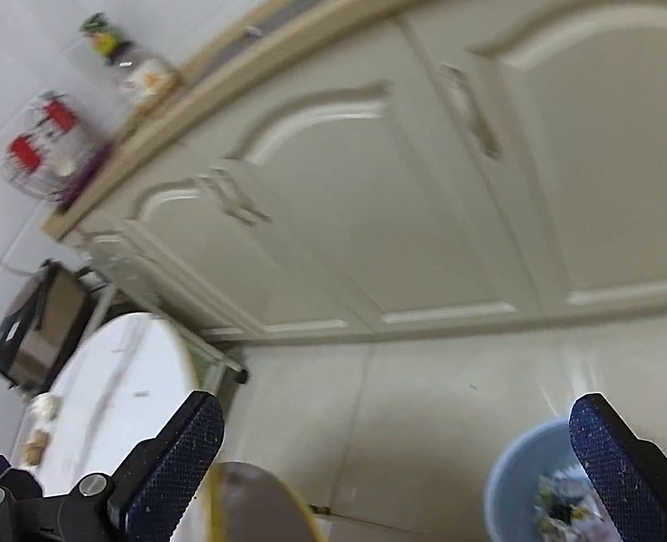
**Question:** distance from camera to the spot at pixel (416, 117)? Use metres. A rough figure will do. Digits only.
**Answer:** 0.50

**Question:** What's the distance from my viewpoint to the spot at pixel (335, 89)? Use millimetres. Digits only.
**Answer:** 498

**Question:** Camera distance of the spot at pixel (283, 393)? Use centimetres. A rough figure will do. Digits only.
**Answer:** 126

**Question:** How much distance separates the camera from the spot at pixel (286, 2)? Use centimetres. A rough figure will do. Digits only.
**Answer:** 91

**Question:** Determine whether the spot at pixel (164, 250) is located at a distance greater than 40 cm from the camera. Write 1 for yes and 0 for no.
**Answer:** 1

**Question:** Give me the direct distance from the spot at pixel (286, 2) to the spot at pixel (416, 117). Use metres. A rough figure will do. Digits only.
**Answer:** 0.69

